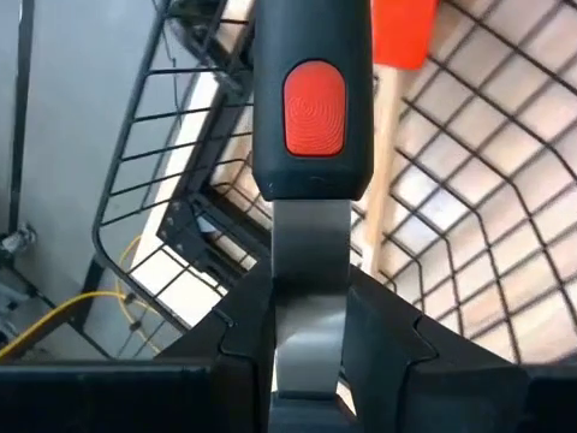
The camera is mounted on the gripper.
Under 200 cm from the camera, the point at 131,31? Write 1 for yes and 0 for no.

1

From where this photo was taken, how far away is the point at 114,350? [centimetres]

234.8 cm.

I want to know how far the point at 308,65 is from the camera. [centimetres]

8.0 cm.

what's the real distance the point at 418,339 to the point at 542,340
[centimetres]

28.1 cm.

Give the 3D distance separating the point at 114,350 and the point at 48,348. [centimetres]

67.6 cm.

